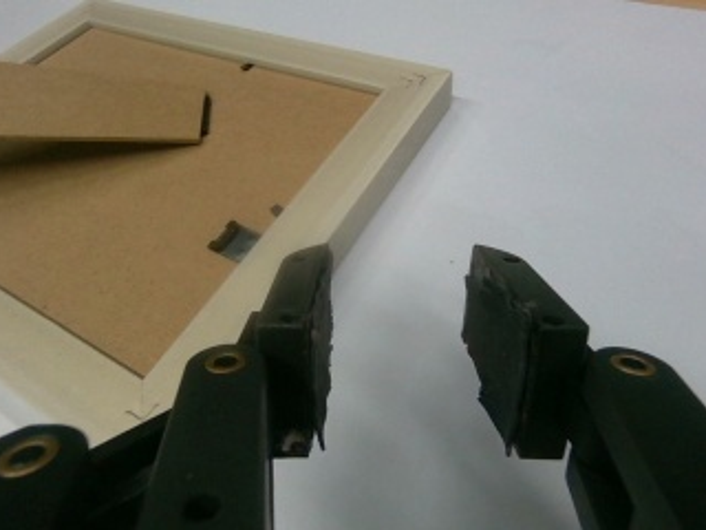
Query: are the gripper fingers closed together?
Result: No, they're apart.
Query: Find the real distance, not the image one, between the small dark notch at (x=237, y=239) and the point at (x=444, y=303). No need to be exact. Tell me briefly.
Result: I'd say 8 centimetres.
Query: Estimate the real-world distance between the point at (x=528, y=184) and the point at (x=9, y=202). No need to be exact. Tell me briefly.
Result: Best guess: 22 centimetres.
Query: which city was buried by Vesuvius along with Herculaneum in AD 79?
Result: Pompeii was buried in that eruption.
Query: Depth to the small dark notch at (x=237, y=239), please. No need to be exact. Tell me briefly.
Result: Approximately 18 centimetres.
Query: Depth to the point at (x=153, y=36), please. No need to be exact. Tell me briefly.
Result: Approximately 27 centimetres.
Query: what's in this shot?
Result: A pale wooden frame lies face down on a white surface, showing its brown backing board and stand, with two black gripper fingers in the foreground.
